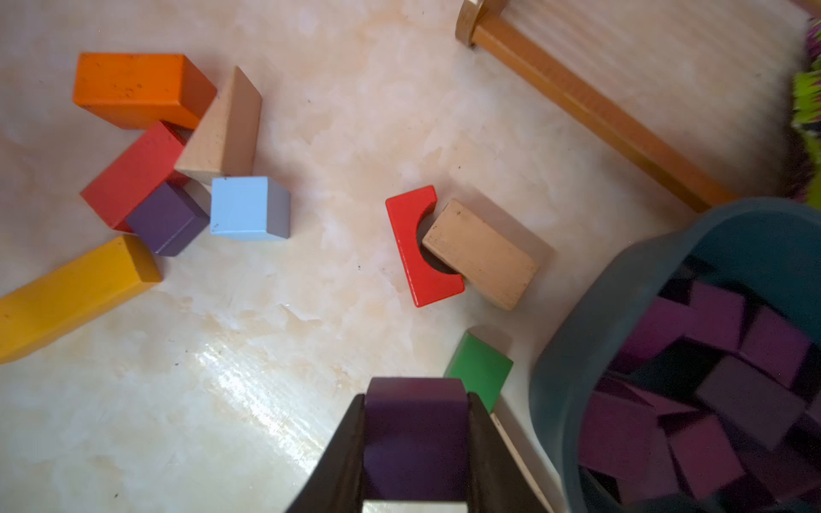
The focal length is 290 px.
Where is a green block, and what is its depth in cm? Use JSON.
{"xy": [480, 366], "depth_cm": 16.1}
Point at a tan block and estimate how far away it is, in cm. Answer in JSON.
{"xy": [500, 269], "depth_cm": 15.3}
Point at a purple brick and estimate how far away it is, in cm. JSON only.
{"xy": [169, 219], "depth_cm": 16.4}
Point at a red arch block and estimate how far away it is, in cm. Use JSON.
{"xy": [434, 285], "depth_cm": 15.2}
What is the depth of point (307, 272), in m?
0.18
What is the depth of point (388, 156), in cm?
18.8
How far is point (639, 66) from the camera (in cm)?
19.9
